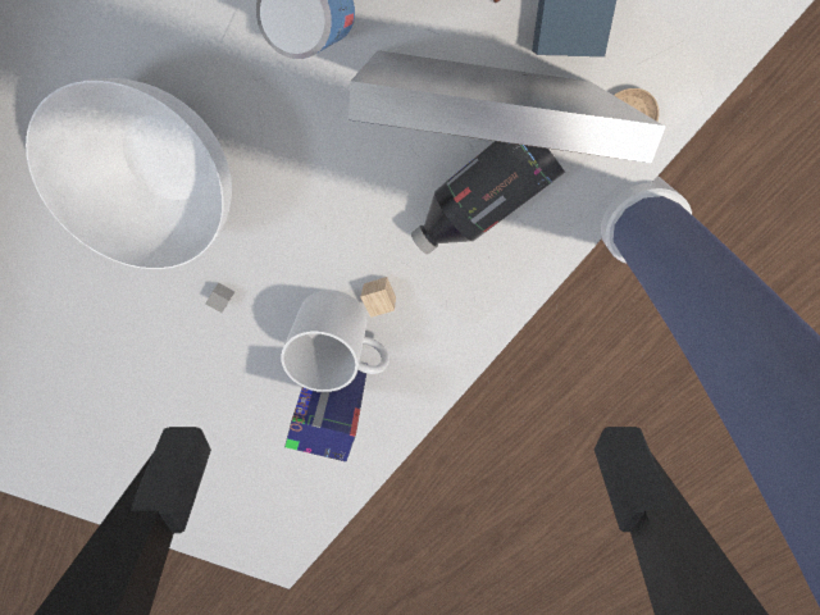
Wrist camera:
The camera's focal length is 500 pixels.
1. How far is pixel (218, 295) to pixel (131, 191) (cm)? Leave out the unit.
14.7
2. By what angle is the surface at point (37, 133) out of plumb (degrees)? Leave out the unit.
3
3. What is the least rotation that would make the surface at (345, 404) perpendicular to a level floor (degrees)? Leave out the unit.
0
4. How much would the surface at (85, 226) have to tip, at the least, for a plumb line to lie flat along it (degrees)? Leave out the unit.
7
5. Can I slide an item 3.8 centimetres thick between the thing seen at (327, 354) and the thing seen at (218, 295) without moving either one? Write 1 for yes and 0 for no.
1
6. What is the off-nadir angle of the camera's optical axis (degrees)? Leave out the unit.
33
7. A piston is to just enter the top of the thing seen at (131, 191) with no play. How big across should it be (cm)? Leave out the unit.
17.6
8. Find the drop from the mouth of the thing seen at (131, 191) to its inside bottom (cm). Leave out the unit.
8.1
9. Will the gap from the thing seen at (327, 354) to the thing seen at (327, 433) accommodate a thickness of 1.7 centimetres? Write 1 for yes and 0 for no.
0
